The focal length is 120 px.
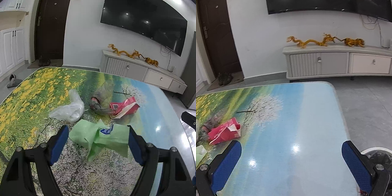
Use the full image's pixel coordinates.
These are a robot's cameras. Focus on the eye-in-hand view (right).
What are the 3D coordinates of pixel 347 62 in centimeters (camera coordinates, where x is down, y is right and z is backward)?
(-36.0, 52.8, -108.8)

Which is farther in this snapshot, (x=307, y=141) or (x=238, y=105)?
(x=238, y=105)

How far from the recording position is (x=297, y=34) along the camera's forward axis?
1.204m

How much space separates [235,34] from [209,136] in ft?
4.613

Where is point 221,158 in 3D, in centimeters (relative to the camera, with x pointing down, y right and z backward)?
(4.5, -5.4, -7.0)

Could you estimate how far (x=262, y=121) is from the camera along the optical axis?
0.820 ft

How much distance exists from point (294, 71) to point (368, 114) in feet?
2.540

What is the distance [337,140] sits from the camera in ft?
0.617

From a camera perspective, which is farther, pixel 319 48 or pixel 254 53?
pixel 254 53

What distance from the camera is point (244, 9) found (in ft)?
3.290

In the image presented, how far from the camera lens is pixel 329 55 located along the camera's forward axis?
104.9cm

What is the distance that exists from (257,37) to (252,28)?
0.422ft

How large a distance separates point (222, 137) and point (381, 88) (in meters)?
1.482

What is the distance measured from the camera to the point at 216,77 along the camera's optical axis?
2.101 metres

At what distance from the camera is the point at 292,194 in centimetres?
12.2

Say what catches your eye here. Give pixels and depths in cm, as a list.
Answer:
- table [294,120]: 24.1 cm
- red packet [225,132]: 19.4 cm
- white bin [385,159]: 30.1 cm
- TV cabinet [348,63]: 109.4 cm

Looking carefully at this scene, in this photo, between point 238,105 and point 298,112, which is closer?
point 298,112

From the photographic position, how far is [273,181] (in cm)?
14.0
